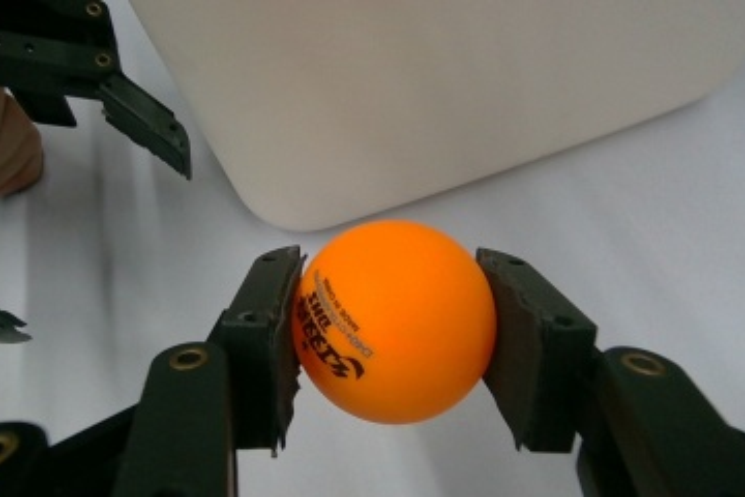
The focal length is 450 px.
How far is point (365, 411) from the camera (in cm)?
6.7
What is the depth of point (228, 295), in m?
0.20
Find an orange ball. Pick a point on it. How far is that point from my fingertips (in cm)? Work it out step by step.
Where the fingertips would meet: at (378, 274), depth ≈ 11.2 cm
Orange ball: at (394, 313), depth ≈ 6.2 cm
Ahead = object depth - fingertip depth = 6.2 - 11.2 = -5.0 cm
Right of the fingertips ≈ -0.2 cm
Down from the fingertips ≈ 0.2 cm
Straight-line distance = sqrt(ahead^2 + right^2 + down^2) = sqrt((-5.0)^2 + (-0.2)^2 + 0.2^2) = 5.0 cm
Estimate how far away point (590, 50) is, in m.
0.15
